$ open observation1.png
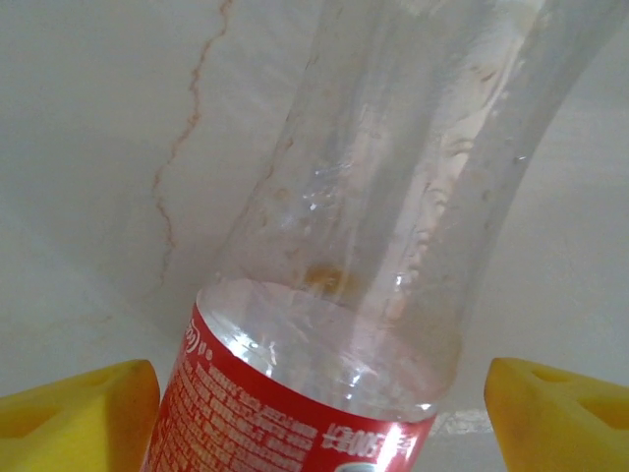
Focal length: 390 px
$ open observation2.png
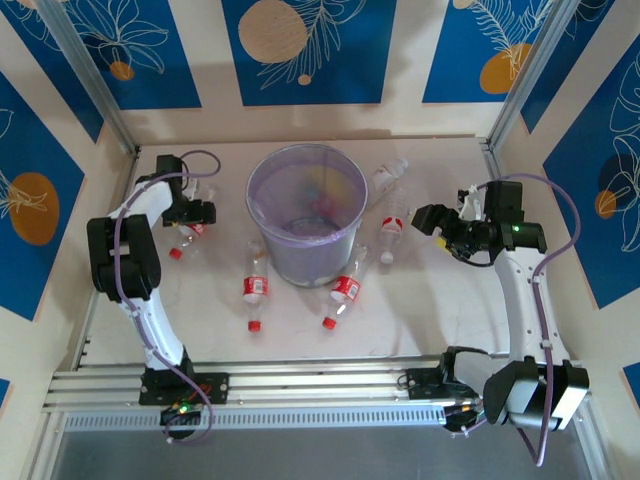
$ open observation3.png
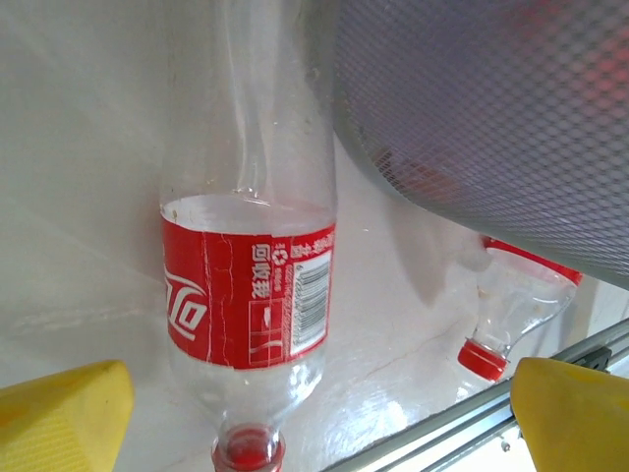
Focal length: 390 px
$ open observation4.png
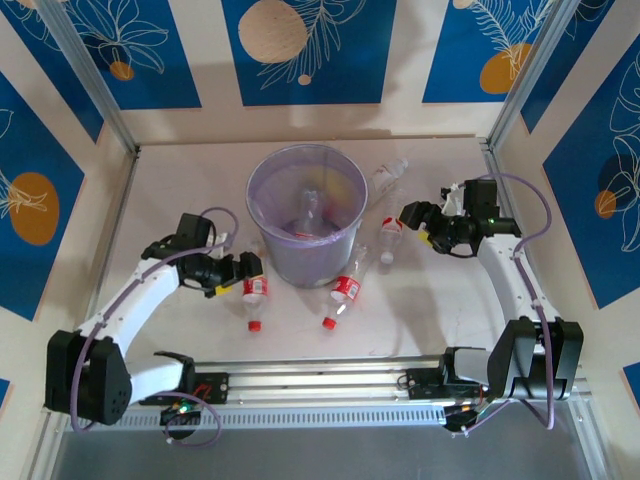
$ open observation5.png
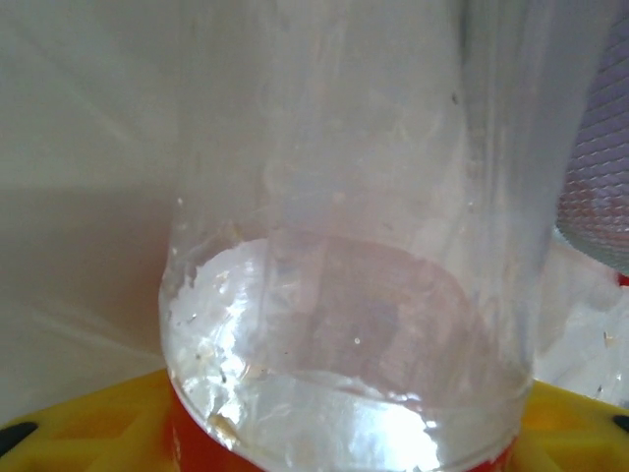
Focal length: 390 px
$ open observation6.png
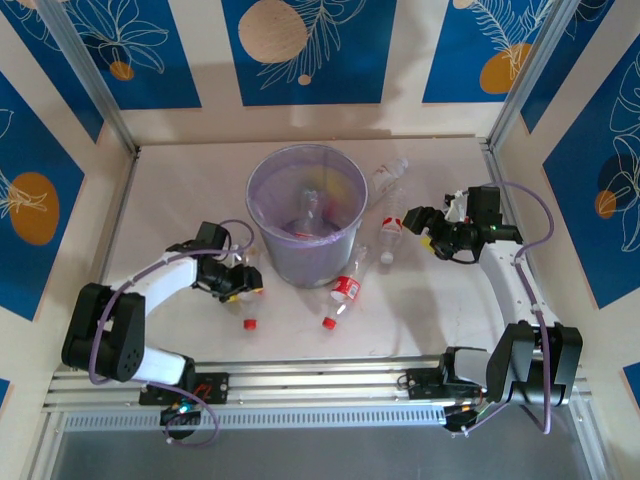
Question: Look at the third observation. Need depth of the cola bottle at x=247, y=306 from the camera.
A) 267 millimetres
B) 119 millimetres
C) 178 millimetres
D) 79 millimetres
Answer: B)

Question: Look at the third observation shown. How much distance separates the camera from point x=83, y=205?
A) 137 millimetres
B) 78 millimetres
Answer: A)

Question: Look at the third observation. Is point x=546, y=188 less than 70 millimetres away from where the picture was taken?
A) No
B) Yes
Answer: A)

